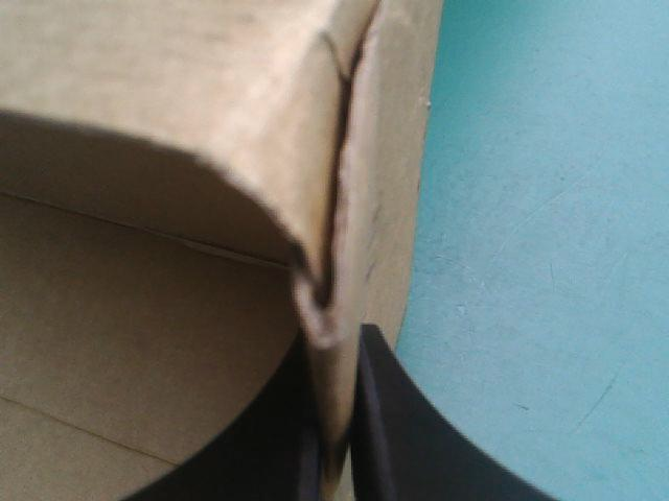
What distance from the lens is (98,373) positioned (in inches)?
8.12

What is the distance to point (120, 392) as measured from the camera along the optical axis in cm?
20.5

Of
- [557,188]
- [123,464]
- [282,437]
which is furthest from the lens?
[557,188]

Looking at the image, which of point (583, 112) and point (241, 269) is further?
point (583, 112)

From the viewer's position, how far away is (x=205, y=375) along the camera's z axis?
0.200 m

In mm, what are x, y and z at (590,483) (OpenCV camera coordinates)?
(101, 102, 206)

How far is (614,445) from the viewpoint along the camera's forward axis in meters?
0.212

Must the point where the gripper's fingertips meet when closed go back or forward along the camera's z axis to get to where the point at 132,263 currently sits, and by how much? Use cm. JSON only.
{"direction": "forward", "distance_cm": 8.6}

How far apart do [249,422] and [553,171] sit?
0.797 feet

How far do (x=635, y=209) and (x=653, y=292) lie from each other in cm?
4.5

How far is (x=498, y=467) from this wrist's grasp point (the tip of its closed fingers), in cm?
5.8

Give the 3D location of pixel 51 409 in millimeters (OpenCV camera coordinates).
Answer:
(-112, 73, 208)

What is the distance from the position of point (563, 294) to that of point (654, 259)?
1.91 inches

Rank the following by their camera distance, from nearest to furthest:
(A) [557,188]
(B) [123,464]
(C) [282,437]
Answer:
(C) [282,437] → (B) [123,464] → (A) [557,188]

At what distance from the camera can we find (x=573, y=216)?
0.862ft

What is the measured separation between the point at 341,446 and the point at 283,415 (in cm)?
2.3

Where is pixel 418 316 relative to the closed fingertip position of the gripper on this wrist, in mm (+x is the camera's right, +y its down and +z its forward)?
(39, 11, 121)

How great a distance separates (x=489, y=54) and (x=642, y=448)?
0.737 ft

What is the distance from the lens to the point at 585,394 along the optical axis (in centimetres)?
22.2

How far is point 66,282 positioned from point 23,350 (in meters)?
0.033

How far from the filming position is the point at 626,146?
28.0 cm

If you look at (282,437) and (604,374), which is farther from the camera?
(604,374)

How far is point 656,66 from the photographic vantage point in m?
0.305

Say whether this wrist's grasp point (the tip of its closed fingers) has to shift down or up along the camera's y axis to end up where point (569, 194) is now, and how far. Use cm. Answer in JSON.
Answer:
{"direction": "up", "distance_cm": 4.9}

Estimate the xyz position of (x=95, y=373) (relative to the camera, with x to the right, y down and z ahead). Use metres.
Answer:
(-0.094, 0.058, 0.206)

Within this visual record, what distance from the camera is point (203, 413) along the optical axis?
198mm
